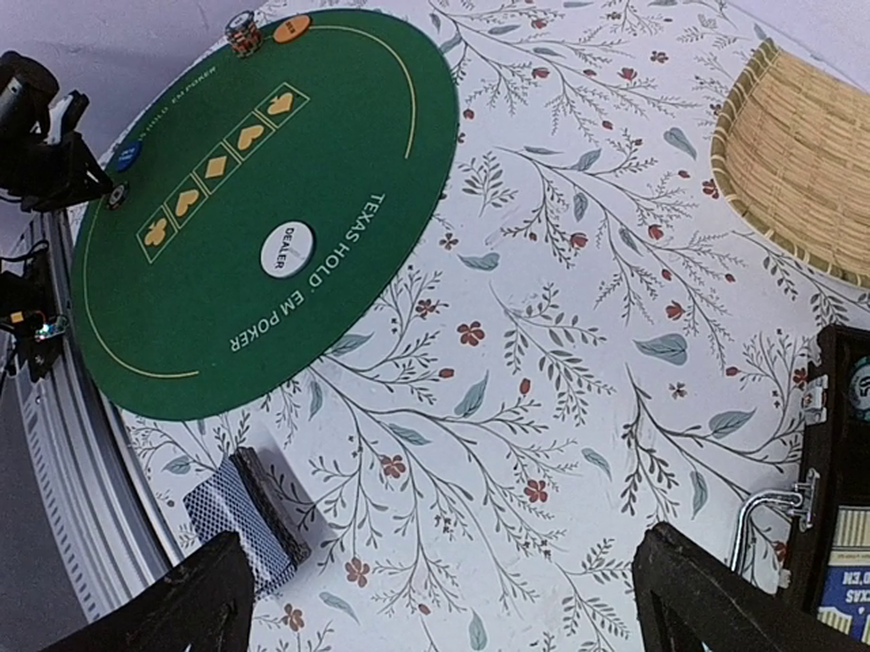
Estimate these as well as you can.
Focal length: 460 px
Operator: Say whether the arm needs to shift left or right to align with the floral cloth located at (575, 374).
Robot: Looks like right.
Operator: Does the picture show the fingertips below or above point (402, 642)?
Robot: In the picture, the fingertips are above point (402, 642).
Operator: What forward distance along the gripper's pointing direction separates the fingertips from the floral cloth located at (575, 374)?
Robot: Around 165 mm to go.
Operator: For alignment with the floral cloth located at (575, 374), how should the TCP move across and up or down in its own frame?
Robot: It's 82 mm right and 54 mm down in the gripper's frame.
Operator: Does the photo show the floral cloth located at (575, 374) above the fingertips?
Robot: Yes.
